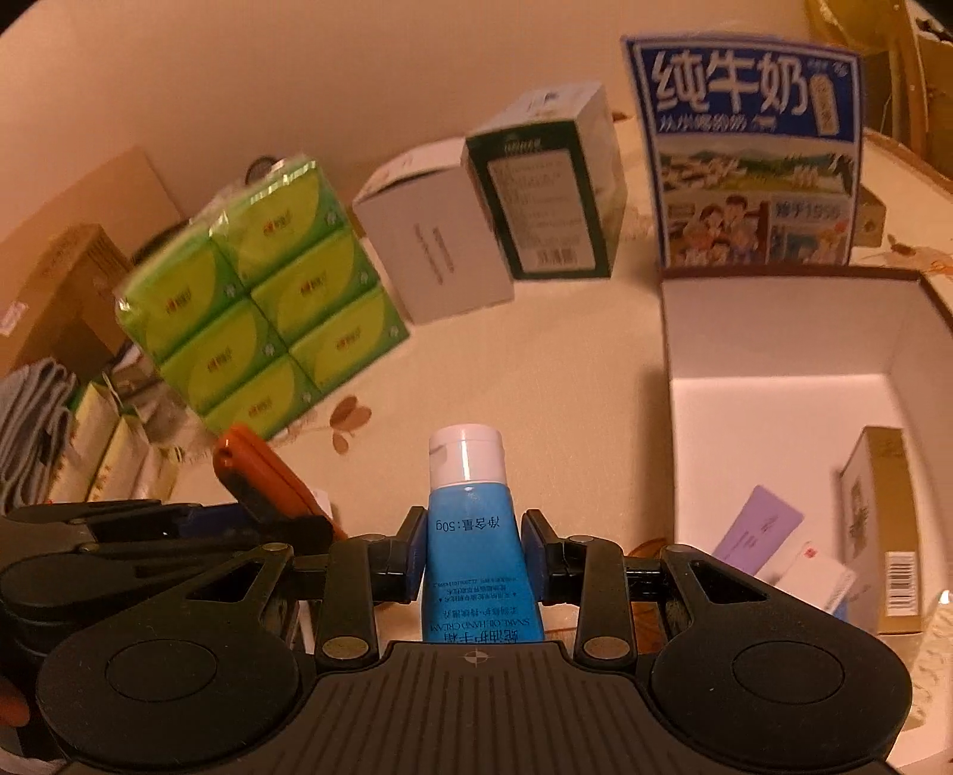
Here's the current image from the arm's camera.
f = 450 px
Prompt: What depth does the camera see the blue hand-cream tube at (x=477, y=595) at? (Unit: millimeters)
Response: The camera is 116 mm from the blue hand-cream tube at (x=477, y=595).

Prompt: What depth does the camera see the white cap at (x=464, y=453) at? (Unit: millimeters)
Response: The camera is 142 mm from the white cap at (x=464, y=453).

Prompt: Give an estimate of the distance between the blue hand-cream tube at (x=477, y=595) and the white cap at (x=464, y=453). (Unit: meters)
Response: roughly 0.05 m

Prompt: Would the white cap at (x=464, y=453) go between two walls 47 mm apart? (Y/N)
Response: Y.

